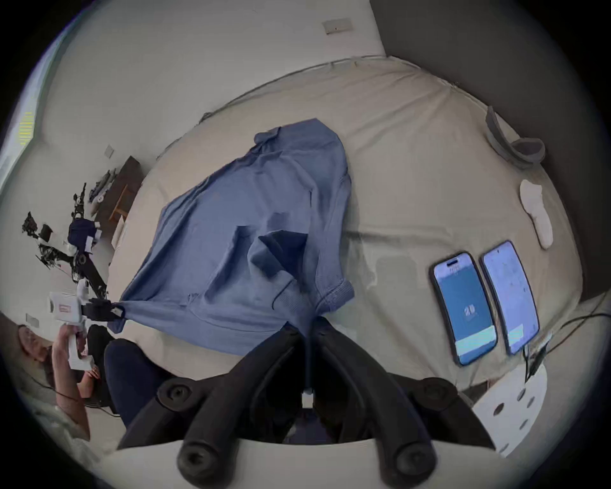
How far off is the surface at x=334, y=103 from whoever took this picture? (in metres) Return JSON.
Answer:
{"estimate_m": 0.448}
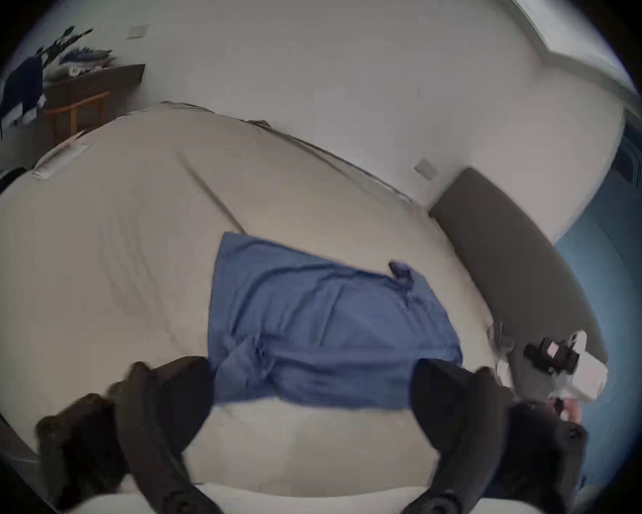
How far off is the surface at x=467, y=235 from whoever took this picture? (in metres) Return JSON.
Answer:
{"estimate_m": 1.082}
